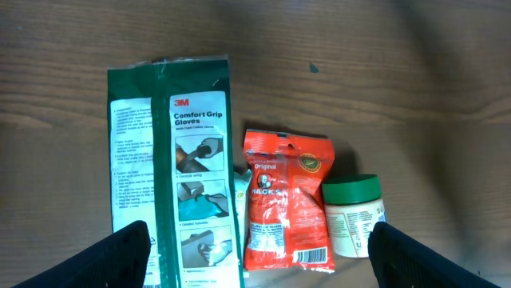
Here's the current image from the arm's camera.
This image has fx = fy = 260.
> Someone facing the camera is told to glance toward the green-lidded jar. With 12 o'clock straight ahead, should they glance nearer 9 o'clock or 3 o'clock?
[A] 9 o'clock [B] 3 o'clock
A
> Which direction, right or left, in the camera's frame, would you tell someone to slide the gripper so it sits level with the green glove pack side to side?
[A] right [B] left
B
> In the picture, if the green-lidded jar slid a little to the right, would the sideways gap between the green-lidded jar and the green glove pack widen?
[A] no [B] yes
B
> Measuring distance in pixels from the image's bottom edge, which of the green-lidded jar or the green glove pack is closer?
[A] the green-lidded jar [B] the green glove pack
A
